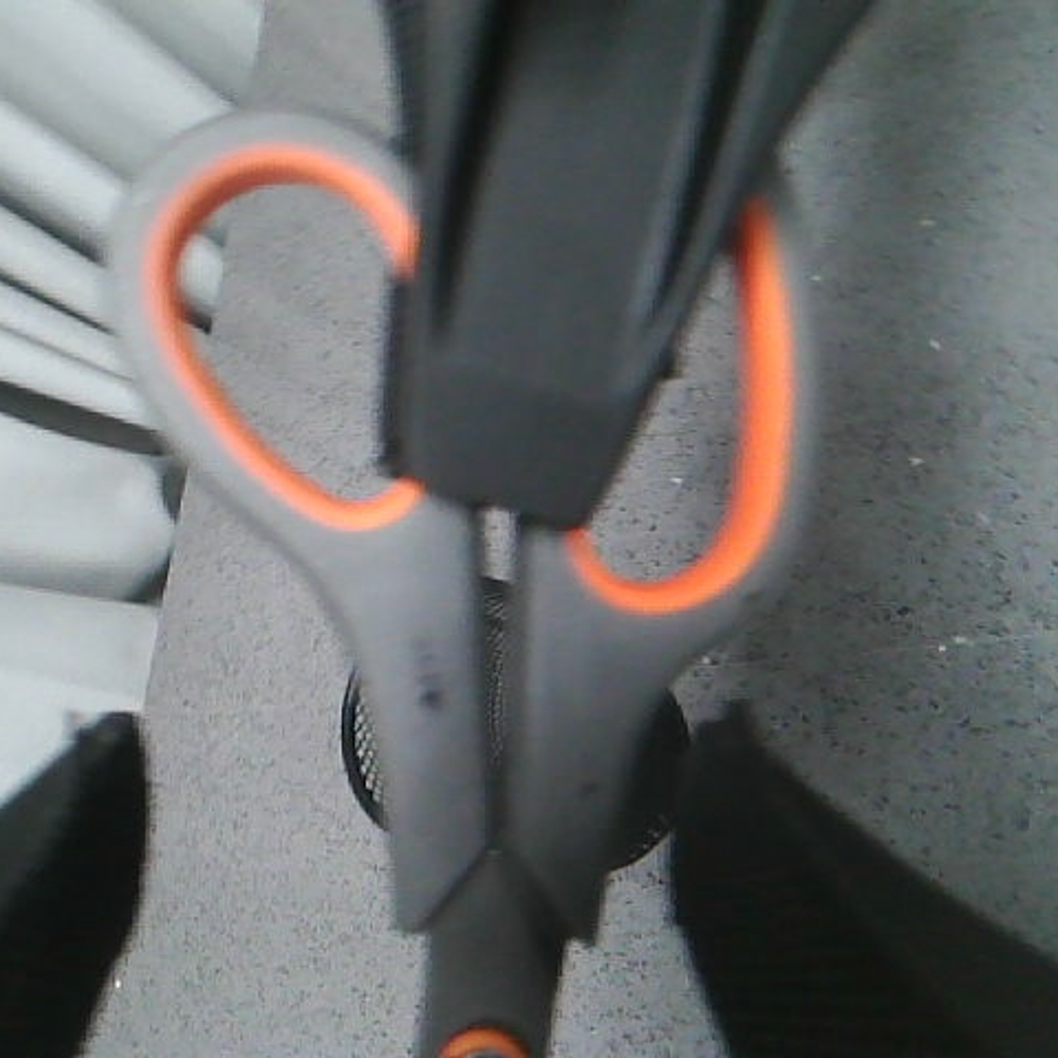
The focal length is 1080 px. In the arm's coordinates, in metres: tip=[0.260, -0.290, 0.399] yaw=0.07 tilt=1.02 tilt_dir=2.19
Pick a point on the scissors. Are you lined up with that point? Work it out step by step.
Scissors: pixel (448, 662)
Going straight down, the gripper lands at: (412, 794)
Error right in the picture: about 0.015 m
Error up in the picture: about 0.008 m
Picture right, in the arm's axes = (cos(yaw), sin(yaw)) = (cos(0.07), sin(0.07)) = (0.998, 0.070)
Picture up, in the arm's axes = (-sin(yaw), cos(yaw)) = (-0.070, 0.998)
Move = error right * picture right + error up * picture up = 0.015 * (0.998, 0.070) + 0.008 * (-0.070, 0.998) = (0.014, 0.009) m
Goal = tip + move = (0.260, -0.290) + (0.014, 0.009) = (0.274, -0.281) m
Distance to move = sqrt(0.014^2 + 0.009^2) = 0.017 m
Lined up (within 0.02 m)? 0.017 < 0.02, so yes
